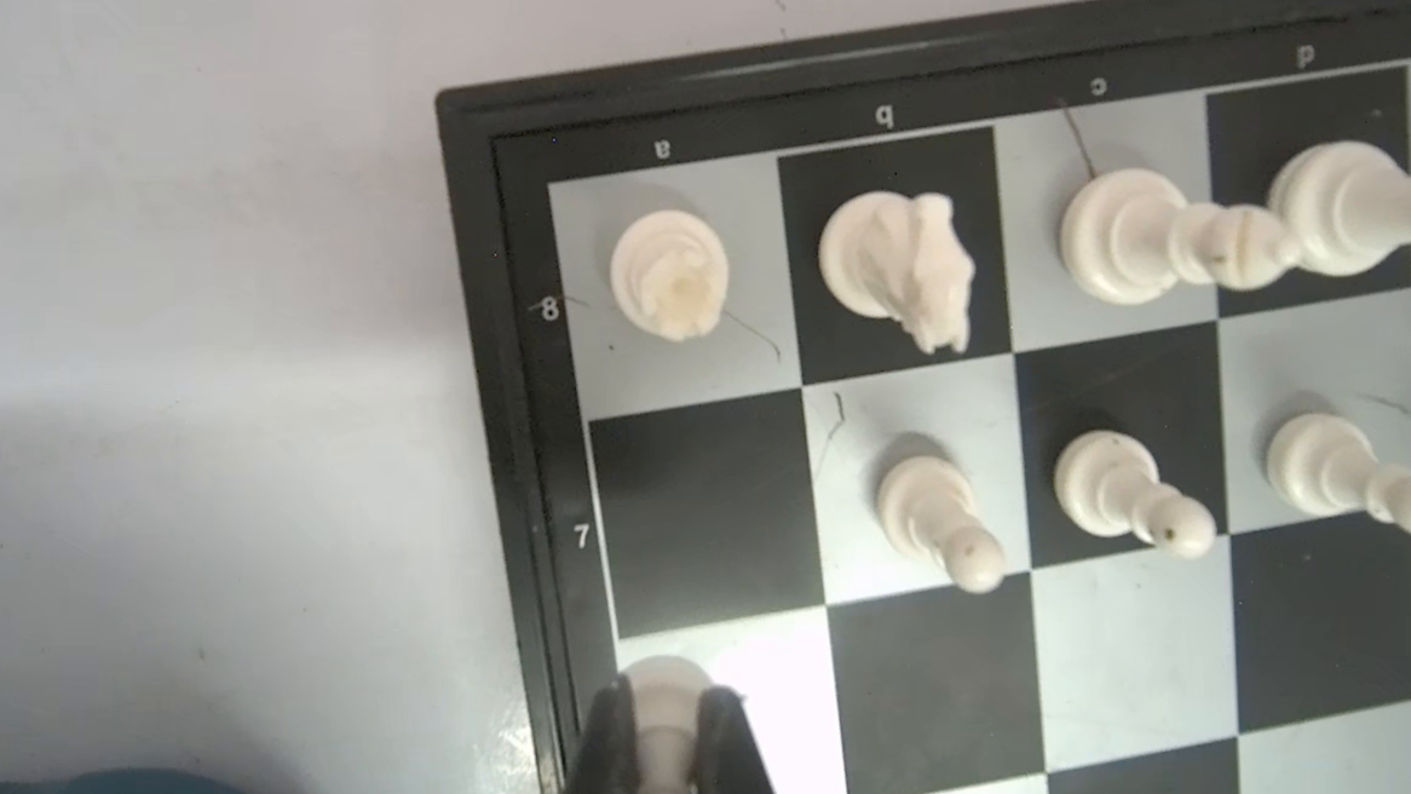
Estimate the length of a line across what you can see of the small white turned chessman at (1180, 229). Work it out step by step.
Actual size ≈ 3.0 cm
Endpoints: (1061, 246), (1275, 217)
Size in pixels = sqrt((1275 - 1061)^2 + (246 - 217)^2) = 216 px
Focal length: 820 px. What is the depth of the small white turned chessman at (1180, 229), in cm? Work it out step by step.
Distance = focal length * actual size / size in pixels = 820 * 3.0 / 216 = 11.4 cm
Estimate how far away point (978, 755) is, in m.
0.142
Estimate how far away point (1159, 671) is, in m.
0.143
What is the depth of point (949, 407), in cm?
13.5
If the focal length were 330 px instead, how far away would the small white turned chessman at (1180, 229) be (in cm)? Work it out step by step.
Distance = focal length * actual size / size in pixels = 330 * 3.0 / 216 = 4.6 cm
